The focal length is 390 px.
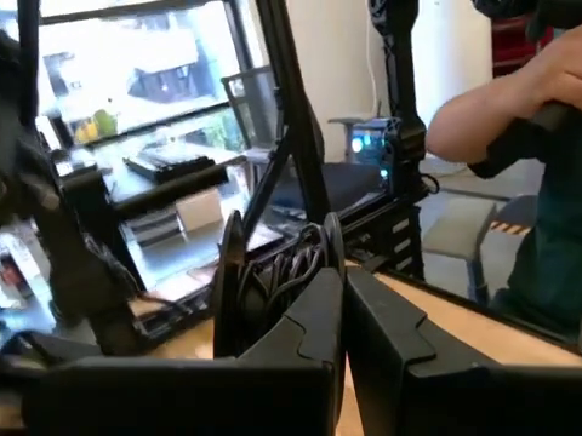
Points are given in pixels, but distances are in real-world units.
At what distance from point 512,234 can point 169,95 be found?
2.63 metres

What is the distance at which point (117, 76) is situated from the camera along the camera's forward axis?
2.88 m

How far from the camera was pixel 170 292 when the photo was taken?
2.206ft

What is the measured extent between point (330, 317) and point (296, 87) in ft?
1.83

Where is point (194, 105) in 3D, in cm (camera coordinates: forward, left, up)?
(324.1, 79.3, 92.3)

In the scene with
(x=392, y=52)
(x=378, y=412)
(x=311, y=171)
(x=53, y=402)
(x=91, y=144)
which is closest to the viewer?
(x=53, y=402)

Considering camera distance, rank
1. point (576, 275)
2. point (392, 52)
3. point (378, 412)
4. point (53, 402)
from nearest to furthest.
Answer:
point (53, 402)
point (378, 412)
point (576, 275)
point (392, 52)

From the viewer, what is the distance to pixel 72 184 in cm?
82.8

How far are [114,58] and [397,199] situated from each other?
9.192ft

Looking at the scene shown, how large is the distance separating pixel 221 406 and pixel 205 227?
10.560 ft

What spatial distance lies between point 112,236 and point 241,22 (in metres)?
2.86

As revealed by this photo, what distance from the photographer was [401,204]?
75.1 centimetres

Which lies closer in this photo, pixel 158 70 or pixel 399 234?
pixel 399 234

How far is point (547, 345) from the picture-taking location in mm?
388

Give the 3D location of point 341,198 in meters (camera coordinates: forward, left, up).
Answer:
(1.596, -0.205, 0.081)

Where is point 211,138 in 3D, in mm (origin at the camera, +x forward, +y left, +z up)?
(3343, 673, 674)

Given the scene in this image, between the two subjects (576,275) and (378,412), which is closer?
(378,412)

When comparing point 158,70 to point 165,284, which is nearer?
point 165,284

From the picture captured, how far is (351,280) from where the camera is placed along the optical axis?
93mm

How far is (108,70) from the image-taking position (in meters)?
2.84

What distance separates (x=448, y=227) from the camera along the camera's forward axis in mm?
737

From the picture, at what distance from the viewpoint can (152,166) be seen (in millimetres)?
987

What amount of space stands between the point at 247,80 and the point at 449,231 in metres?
1.41
